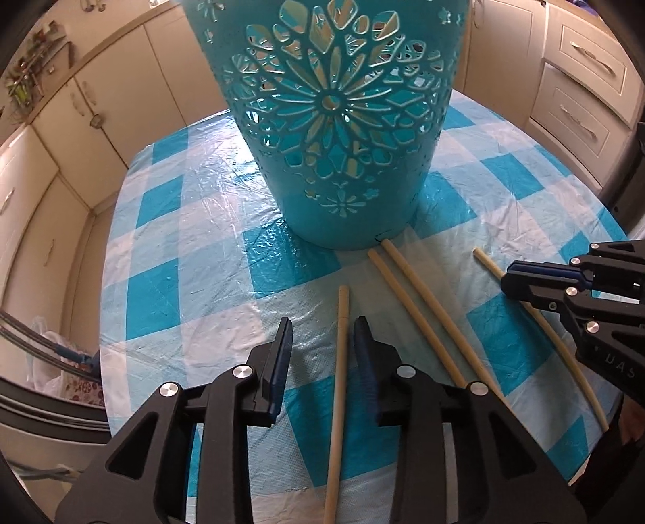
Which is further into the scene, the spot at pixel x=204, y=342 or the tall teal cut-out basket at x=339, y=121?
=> The spot at pixel x=204, y=342
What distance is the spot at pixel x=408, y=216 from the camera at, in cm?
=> 14.7 centimeters
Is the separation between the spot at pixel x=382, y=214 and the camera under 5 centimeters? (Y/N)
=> N
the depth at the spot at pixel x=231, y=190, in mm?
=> 199 millimeters
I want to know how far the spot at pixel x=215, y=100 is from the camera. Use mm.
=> 807 millimeters
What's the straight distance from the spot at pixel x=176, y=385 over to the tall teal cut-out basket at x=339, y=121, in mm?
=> 104 millimeters
